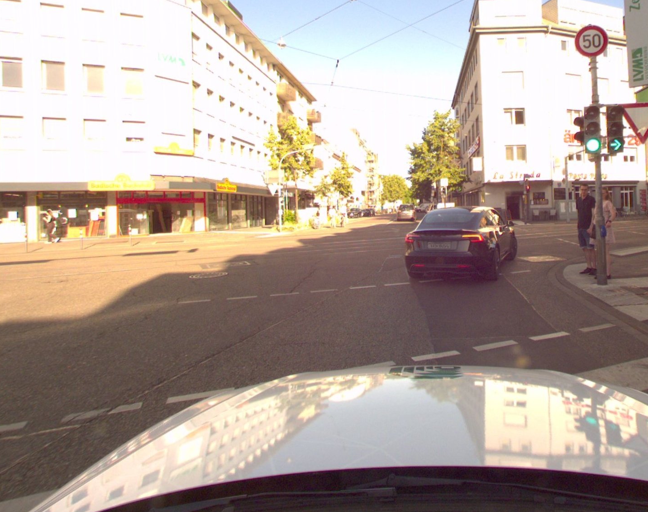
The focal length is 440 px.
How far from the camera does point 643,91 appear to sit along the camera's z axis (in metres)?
7.55

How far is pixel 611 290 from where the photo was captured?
627 centimetres

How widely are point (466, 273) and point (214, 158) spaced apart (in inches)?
1079

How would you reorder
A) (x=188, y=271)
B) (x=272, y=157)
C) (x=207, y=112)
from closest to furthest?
1. (x=188, y=271)
2. (x=207, y=112)
3. (x=272, y=157)

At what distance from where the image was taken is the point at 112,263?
1443 centimetres

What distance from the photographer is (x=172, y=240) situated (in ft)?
84.0

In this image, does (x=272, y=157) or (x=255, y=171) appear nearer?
(x=272, y=157)

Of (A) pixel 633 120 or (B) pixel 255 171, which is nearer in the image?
(A) pixel 633 120

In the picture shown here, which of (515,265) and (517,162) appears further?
(517,162)

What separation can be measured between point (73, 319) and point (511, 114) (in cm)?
3495

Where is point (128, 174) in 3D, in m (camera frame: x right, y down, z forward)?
(-10.65, -4.74, 27.51)

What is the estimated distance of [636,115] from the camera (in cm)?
645

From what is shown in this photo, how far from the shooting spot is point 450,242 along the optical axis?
25.1 ft

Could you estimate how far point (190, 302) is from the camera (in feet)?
25.1

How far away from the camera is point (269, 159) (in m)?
35.5

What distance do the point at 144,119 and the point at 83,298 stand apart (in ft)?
70.4

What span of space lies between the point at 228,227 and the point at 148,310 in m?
28.0

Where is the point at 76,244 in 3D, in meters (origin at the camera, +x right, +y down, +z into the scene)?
(-11.88, -0.77, 25.20)

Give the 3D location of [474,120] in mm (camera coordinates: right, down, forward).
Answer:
(14416, -12678, 38980)

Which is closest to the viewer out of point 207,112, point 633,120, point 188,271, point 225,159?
point 633,120

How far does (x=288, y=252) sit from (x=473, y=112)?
3221cm

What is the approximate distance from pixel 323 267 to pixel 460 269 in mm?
3910

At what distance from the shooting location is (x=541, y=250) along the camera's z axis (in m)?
11.7
